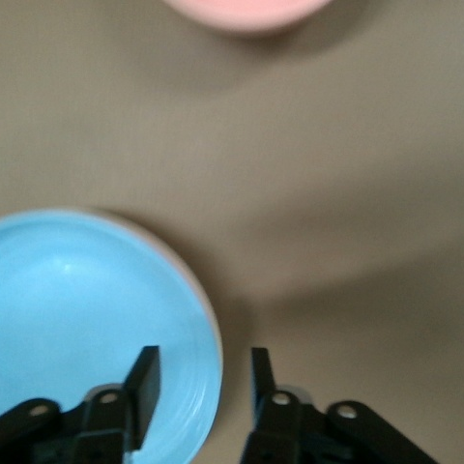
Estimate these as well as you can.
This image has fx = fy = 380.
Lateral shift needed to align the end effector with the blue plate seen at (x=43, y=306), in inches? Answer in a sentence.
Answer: Measured left/right from the fingertips, the blue plate seen at (x=43, y=306) sits 4.7 inches to the left.
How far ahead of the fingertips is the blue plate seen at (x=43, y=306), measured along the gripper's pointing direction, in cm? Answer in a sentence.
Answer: The gripper's remaining advance to be level with the blue plate seen at (x=43, y=306) is 9.5 centimetres.
